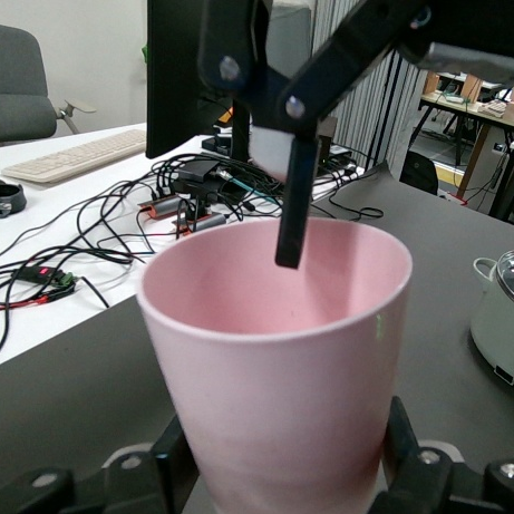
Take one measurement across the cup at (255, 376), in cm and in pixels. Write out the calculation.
Real span ≈ 5.8 cm
Edges: (164, 376), (395, 376)
Span in the image = 395 - 164 = 231 px
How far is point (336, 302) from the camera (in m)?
0.146
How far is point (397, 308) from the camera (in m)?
0.099
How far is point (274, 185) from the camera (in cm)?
102.8
